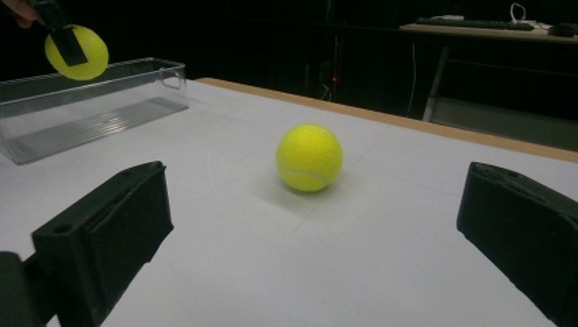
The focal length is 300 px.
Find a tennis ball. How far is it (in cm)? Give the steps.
Pixel: (310, 151)
Edges: (308, 124), (308, 191)
Size in pixels = 191 − 124 = 67 px
Actual size ≈ 6.3 cm
Depth = focal length × actual size / size in pixels = 300 × 6.3 / 67 = 28.2 cm
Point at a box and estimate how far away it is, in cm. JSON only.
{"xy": [60, 112], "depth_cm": 35.4}
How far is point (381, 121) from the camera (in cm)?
49.8
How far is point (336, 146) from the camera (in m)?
0.277
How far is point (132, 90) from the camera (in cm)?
42.3
